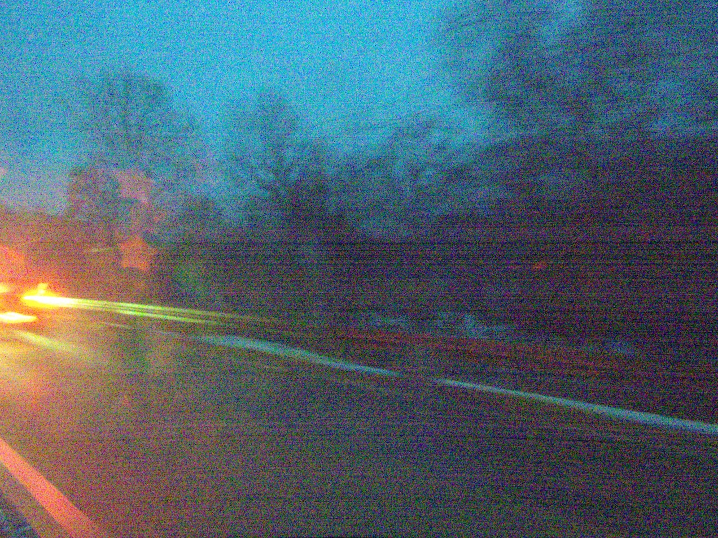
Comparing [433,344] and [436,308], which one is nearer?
[436,308]

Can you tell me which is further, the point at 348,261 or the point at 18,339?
the point at 348,261

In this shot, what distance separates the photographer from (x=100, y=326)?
41.1 ft

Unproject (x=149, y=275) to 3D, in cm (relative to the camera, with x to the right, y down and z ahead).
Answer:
(-2167, 60, 4551)

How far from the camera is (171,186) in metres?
51.2

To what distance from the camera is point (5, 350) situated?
821 centimetres

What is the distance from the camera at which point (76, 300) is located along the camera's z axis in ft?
29.1

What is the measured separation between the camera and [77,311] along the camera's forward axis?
9.03 metres

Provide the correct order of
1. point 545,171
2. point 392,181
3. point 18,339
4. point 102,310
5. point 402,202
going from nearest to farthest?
point 18,339
point 102,310
point 545,171
point 392,181
point 402,202

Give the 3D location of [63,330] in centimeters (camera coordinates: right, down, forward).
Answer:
(-590, 119, 874)

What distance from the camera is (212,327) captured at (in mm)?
9240

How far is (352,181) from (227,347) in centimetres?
1373

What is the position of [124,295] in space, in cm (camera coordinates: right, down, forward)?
(-2466, 267, 4612)

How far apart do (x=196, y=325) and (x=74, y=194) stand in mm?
82382

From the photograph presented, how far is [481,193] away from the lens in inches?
1015

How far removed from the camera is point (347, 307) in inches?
1074

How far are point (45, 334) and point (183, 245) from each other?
47.2 m

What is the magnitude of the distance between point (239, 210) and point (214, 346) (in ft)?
68.4

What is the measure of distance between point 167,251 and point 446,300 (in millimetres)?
35326

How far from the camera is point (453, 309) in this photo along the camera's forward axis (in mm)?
22132

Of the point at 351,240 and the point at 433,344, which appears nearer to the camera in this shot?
the point at 433,344

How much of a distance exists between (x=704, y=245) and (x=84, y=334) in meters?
19.9

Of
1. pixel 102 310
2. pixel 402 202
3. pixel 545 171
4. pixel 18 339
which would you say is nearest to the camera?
pixel 18 339
